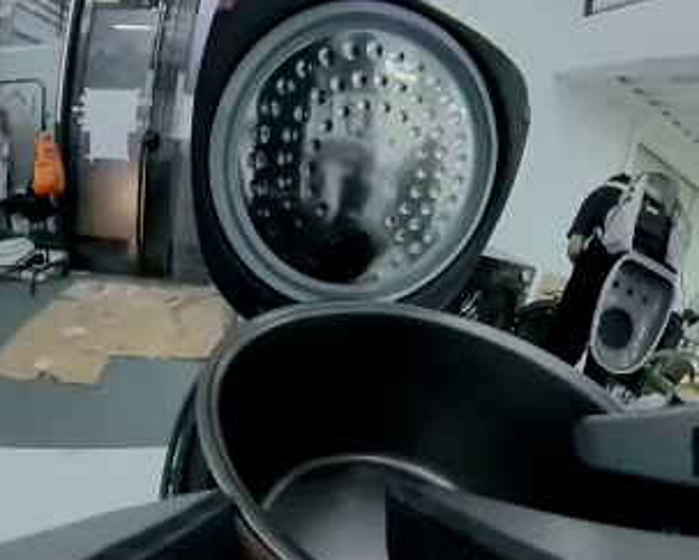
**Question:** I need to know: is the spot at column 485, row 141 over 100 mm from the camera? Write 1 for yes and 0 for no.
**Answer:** 1

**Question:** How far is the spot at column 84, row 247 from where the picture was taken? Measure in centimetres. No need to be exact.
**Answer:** Its depth is about 243 cm.

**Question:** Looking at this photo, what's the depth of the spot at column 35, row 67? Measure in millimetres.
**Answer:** Estimated at 1888 mm.

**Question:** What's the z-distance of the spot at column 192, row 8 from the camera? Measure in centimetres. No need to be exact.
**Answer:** Its depth is about 209 cm.

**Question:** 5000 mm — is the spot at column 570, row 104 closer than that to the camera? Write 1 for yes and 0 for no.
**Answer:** 1

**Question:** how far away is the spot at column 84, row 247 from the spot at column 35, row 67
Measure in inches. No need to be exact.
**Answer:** Roughly 61 in in a straight line.

